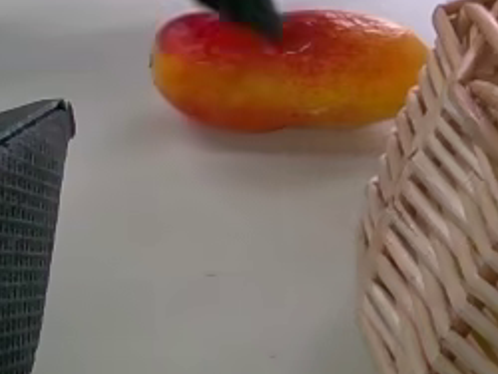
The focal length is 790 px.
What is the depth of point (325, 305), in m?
0.247
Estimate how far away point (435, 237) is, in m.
0.189
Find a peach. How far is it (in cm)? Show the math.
Position in the image: (343, 70)
Endpoints: (288, 15), (291, 126)
Apparent span = √((291 - 288)² + (126 - 15)²) = 111 px
Actual span ≈ 4.2 cm
Distance = focal length × actual span / apparent span = 790 × 4.2 / 111 = 29.9 cm
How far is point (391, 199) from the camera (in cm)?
21.0
